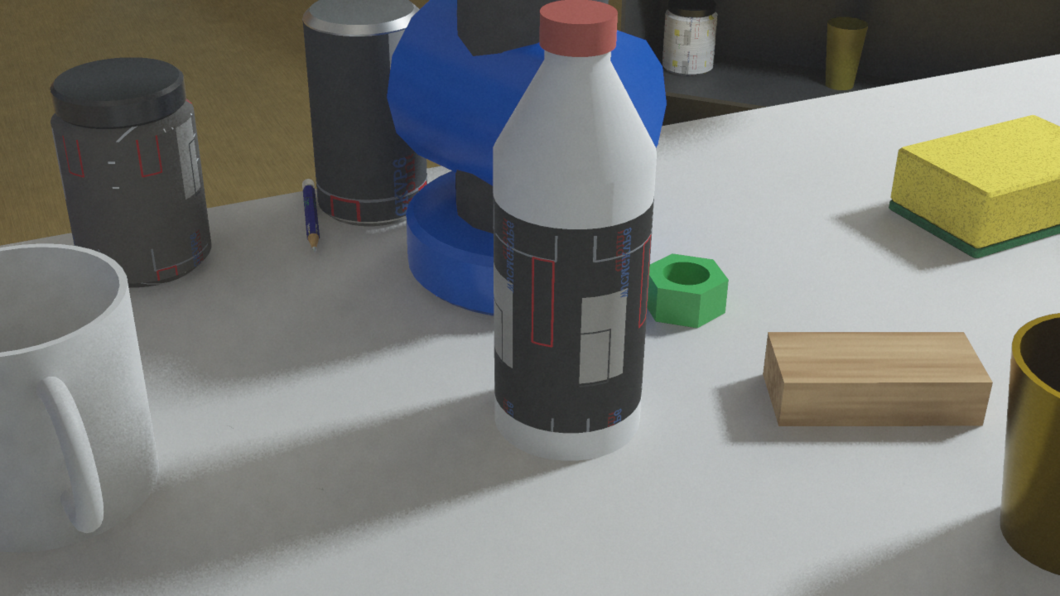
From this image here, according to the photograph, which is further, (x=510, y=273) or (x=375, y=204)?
(x=375, y=204)

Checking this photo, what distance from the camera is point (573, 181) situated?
500 millimetres

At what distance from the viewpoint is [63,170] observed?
0.668 meters

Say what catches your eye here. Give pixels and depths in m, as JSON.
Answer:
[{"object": "jar", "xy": [132, 166], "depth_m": 0.654}, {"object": "block", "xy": [875, 379], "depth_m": 0.582}]

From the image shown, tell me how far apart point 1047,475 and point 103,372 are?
0.361m

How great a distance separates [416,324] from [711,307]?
0.152 m

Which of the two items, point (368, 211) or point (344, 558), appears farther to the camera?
point (368, 211)

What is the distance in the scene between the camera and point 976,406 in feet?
1.927

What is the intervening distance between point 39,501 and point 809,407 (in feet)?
1.081

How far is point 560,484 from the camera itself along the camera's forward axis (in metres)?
0.554

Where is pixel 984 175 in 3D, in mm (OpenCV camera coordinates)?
(257, -69, 731)

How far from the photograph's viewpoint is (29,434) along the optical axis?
48.7 centimetres

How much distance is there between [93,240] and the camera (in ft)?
2.222

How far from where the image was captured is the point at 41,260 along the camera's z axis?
0.544 metres

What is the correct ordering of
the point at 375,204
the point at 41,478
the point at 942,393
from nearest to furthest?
the point at 41,478 → the point at 942,393 → the point at 375,204

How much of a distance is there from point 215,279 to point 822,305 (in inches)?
12.86

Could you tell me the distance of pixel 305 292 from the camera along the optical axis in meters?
0.692

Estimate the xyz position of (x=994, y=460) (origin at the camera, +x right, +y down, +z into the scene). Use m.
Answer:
(0.205, 0.072, 0.571)
